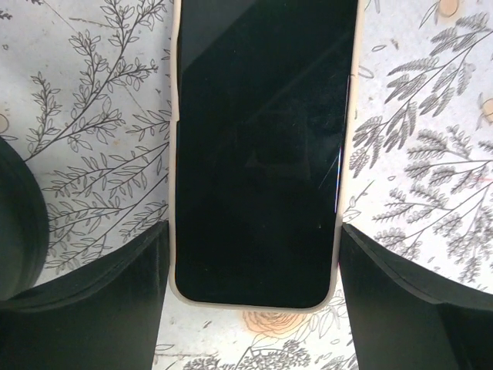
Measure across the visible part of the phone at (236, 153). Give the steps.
Actual span ≈ 7.4 cm
Opposite edges: (170, 153), (343, 155)
Span in pixels = √((343 − 170)² + (155 − 153)²) = 173 px
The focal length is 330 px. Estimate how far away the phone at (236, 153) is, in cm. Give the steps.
Depth = focal length × actual span / span in pixels = 330 × 7.4 / 173 = 14.1 cm
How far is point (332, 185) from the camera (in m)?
0.146
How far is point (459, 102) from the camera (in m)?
0.179
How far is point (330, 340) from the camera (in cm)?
19.7
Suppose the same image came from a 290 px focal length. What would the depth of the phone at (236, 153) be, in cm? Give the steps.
Depth = focal length × actual span / span in pixels = 290 × 7.4 / 173 = 12.4 cm
